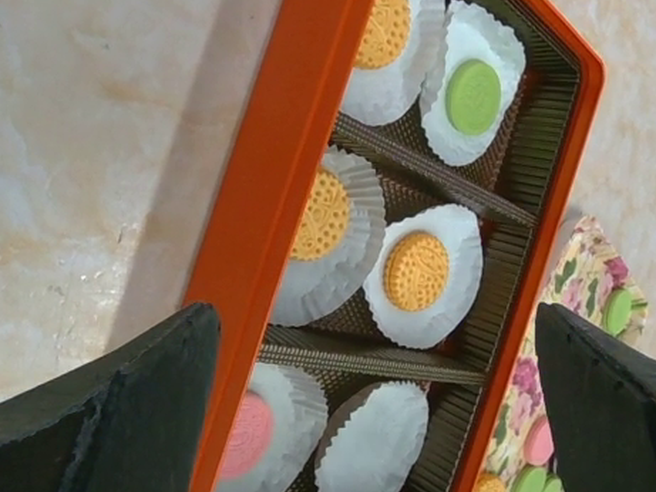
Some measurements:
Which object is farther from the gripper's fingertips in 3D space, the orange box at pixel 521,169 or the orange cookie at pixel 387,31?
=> the orange box
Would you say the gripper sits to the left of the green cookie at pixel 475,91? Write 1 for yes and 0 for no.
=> 1
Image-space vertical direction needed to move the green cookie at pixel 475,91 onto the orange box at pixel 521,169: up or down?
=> down
